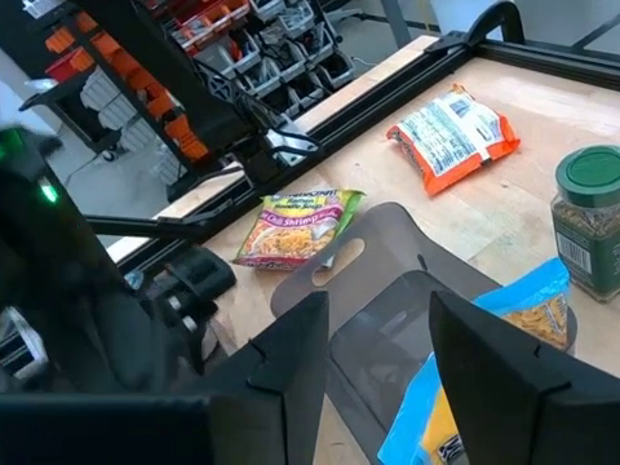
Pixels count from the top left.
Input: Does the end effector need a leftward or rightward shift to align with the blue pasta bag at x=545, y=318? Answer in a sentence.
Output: For alignment with the blue pasta bag at x=545, y=318, the direction of travel is right.
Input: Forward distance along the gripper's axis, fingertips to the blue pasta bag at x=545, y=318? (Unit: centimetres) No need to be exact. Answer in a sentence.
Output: The along-axis distance from the fingertips to the blue pasta bag at x=545, y=318 works out to 8 cm.
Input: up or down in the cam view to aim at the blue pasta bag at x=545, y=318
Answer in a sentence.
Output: Pointing the TCP at the blue pasta bag at x=545, y=318 means moving it in the image down.
